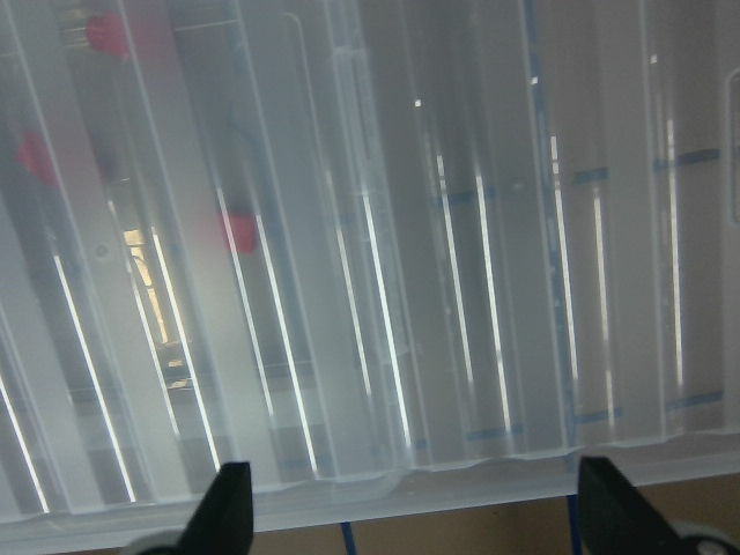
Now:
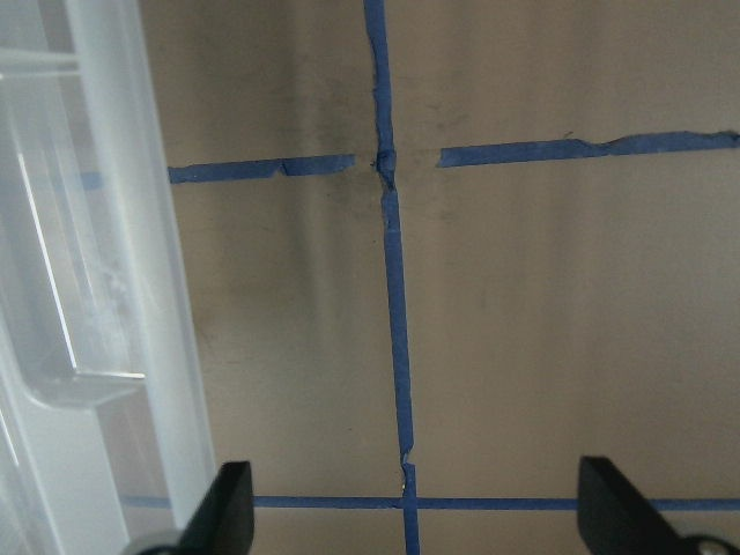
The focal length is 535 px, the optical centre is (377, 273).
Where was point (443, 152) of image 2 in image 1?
[573, 175]
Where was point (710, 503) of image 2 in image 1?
out of view
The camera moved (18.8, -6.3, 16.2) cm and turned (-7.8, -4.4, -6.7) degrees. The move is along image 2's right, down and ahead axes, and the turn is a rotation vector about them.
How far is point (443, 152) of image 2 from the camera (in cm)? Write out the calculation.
Match in image 1: (573, 175)
Lens distortion: small
With the camera's turn undone = (573, 175) rotated by (7.8, 4.4, 6.7) degrees = (644, 121)
Parallax in x = 644 − 443 = 201 px
Pixels from centre = 644 − 377 = 267 px
Depth = (focal length × move right − pixels from centre × move ahead) / parallax = (535 × 18.8 − 267 × 16.2) / 201 = (10058 − 4325.4) / 201 = 5732.6 / 201 = 28.5 cm
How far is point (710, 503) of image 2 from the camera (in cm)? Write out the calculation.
Match in image 1: out of view, so can't triangulate
Depth by eye ≈ 34.8 cm
